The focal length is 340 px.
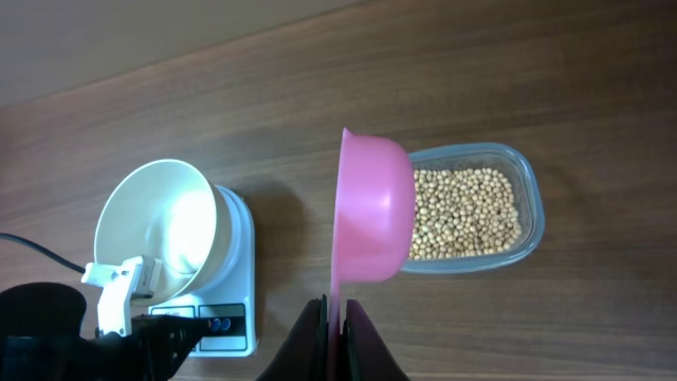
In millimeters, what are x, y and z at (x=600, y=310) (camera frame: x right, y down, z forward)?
(257, 117, 328)

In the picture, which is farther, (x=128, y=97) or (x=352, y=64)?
(x=128, y=97)

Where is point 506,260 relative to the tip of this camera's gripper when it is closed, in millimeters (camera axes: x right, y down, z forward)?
(153, 29, 210)

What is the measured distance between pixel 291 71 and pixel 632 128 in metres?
0.431

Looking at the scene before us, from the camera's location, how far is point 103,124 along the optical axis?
61.5 cm

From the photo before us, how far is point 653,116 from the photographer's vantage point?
361 mm

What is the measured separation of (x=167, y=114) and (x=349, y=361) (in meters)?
0.603

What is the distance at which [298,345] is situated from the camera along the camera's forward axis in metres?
0.066

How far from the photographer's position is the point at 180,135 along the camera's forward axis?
55.2 centimetres

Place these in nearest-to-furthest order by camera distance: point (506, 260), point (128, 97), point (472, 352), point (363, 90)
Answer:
point (506, 260) < point (472, 352) < point (363, 90) < point (128, 97)

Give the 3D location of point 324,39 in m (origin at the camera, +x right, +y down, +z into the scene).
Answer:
(-0.016, -0.228, 0.520)

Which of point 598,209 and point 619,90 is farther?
point 619,90

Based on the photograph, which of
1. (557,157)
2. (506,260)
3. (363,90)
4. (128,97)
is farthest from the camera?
(128,97)

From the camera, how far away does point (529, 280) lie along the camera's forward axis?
35.2cm

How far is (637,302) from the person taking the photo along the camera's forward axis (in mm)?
321

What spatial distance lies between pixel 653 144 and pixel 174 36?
666mm

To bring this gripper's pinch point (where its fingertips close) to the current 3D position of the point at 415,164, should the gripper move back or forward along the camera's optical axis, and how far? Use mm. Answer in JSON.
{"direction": "forward", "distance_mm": 262}

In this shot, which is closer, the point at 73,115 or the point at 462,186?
the point at 462,186

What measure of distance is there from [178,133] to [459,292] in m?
0.475

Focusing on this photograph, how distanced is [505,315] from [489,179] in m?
0.141

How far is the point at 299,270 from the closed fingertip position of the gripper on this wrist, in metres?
0.343

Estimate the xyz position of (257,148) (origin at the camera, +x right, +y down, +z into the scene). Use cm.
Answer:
(-11.2, -6.0, 49.9)

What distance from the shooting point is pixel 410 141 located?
1.422ft

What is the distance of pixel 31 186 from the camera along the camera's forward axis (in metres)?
0.627

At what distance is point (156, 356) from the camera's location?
1.049ft

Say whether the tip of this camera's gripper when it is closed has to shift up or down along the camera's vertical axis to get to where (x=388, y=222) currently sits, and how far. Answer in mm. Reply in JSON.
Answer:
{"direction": "up", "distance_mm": 26}

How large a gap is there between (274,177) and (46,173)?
0.471 meters
